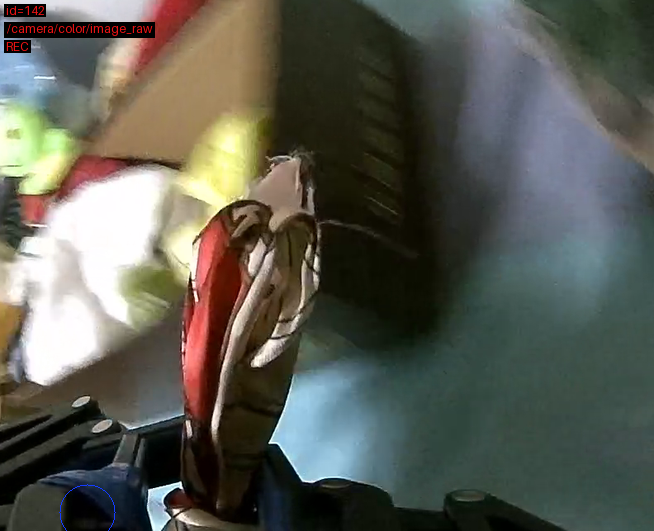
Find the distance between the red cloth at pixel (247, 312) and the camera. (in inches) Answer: Roughly 3.9 in.
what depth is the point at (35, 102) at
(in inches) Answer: Roughly 31.8 in.
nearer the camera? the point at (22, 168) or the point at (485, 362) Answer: The point at (485, 362).
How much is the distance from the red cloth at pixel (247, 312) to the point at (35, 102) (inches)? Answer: Roughly 33.7 in.
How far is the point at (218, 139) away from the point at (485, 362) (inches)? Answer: Roughly 8.6 in.
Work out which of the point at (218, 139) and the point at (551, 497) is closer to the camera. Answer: The point at (551, 497).
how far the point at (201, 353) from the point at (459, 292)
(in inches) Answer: Roughly 7.8 in.
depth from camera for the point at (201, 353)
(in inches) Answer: Roughly 3.9 in.
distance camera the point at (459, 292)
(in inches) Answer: Roughly 11.0 in.
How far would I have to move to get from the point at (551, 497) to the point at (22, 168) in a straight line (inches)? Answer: Roughly 31.7 in.
